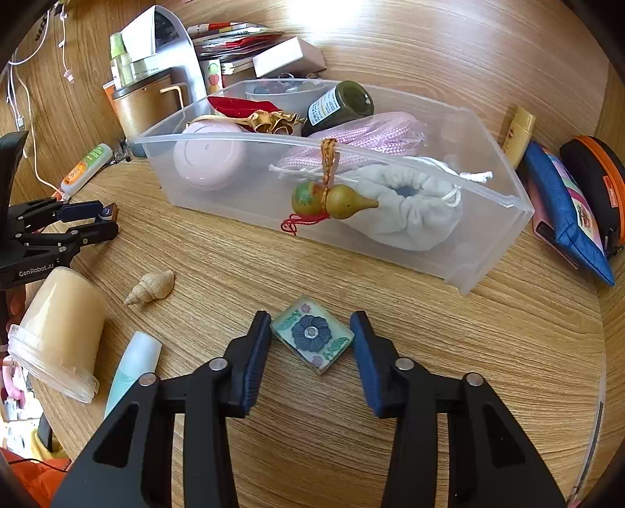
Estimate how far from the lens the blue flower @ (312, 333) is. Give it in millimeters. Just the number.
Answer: 113
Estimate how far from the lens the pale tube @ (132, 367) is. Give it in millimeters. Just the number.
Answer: 96
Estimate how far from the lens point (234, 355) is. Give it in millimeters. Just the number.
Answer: 84
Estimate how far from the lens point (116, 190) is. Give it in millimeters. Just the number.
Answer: 225
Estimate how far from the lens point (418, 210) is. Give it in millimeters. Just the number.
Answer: 109
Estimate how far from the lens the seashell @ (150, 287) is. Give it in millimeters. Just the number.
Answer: 130
